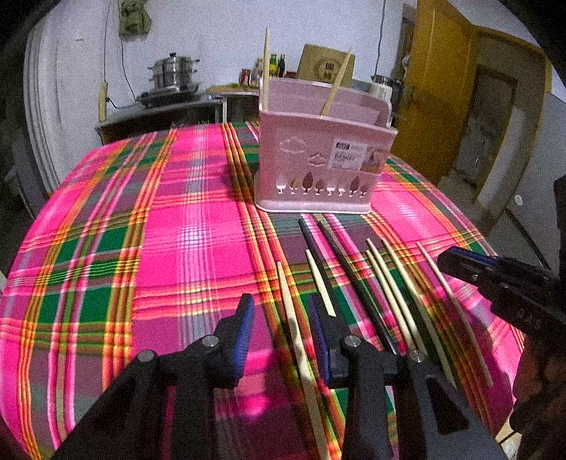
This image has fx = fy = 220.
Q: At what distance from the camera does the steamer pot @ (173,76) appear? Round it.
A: About 81 cm.
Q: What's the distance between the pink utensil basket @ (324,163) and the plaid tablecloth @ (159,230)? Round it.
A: Around 18 cm, point to point.
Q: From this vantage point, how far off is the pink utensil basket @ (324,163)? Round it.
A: 21 cm.
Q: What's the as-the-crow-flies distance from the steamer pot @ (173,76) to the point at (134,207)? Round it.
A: I'd say 111 cm.
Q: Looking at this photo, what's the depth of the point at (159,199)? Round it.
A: Close to 24 cm.
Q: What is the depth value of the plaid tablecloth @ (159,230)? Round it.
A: The camera is 20 cm from the plaid tablecloth @ (159,230).
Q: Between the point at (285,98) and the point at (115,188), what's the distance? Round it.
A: About 27 cm.
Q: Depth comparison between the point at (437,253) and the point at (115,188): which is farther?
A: I think the point at (115,188).
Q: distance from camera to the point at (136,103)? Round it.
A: Maybe 95 cm.
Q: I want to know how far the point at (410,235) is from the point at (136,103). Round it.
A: They're about 157 cm apart.
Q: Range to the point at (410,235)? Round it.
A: Depth: 24 cm.
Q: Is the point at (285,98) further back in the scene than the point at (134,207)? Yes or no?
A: no
